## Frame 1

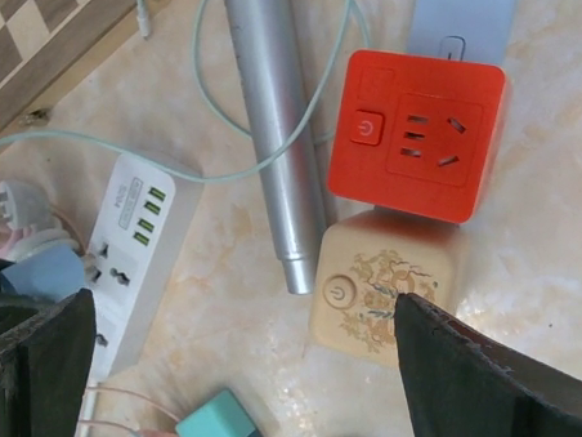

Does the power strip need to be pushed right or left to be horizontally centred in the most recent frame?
right
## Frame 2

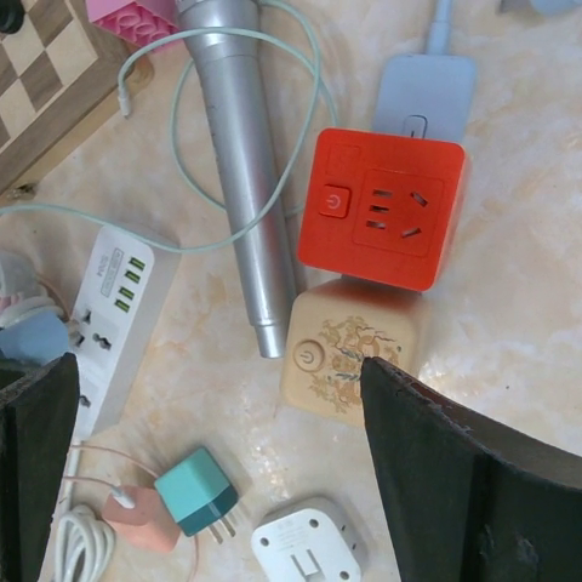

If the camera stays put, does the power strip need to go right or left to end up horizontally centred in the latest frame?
right
